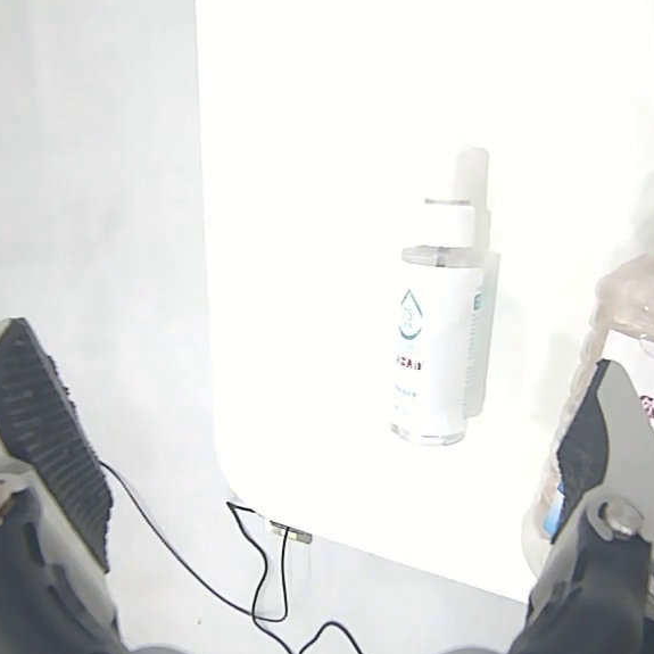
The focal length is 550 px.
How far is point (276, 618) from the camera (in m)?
1.27
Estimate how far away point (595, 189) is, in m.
0.24
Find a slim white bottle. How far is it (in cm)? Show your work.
Pixel: (443, 272)
Edge pixels: (426, 445), (451, 164)
Apparent size = √((451 - 426)² + (445 - 164)²) = 282 px
Real size ≈ 13.8 cm
Distance = focal length × real size / apparent size = 550 × 13.8 / 282 = 26.9 cm
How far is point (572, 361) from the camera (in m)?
0.26
